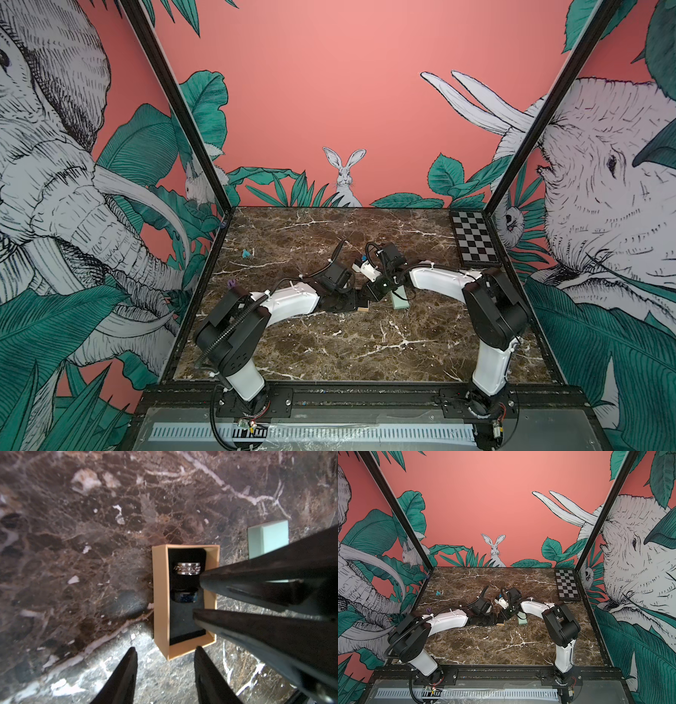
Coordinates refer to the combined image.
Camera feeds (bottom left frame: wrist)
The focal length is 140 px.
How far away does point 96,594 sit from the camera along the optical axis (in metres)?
0.097

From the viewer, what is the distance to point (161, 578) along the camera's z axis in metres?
0.104

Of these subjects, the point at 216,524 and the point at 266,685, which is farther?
the point at 266,685

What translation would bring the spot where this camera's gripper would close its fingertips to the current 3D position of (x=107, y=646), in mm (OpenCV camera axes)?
(-43, 0, 10)

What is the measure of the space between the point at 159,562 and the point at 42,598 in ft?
0.248

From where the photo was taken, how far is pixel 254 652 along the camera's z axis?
0.246 ft

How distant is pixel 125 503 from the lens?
0.098 metres

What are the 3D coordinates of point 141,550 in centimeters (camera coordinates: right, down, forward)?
(-2.2, -2.0, 10.8)

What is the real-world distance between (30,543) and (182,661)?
14.8 cm

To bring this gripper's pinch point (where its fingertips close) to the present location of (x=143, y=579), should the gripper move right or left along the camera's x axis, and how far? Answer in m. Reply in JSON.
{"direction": "left", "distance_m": 0.017}

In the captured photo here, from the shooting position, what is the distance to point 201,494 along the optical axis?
128 mm

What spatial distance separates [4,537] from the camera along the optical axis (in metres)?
0.072

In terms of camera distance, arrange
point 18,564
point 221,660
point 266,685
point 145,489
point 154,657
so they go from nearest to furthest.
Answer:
point 18,564 < point 145,489 < point 154,657 < point 221,660 < point 266,685

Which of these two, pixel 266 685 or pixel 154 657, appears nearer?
pixel 154 657

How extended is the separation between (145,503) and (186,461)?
0.168ft

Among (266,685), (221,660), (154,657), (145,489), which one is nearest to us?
(145,489)

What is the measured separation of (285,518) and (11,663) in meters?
0.301

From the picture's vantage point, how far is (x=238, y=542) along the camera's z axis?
159 mm

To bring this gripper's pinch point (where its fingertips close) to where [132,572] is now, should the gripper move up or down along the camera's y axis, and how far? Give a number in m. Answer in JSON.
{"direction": "up", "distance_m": 0.052}

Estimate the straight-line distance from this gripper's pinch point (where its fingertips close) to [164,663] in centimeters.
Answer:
4.5

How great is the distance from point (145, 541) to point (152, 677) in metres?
0.111

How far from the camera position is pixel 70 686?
3.85 inches

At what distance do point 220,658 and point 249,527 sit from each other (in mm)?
147

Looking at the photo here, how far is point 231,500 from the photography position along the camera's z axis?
0.478 feet

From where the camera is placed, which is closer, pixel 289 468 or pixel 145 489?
pixel 145 489

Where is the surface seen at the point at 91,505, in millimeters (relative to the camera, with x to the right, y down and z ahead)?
(-50, -43, 88)

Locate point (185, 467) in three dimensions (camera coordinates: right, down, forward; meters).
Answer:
(0.014, -0.085, 0.116)
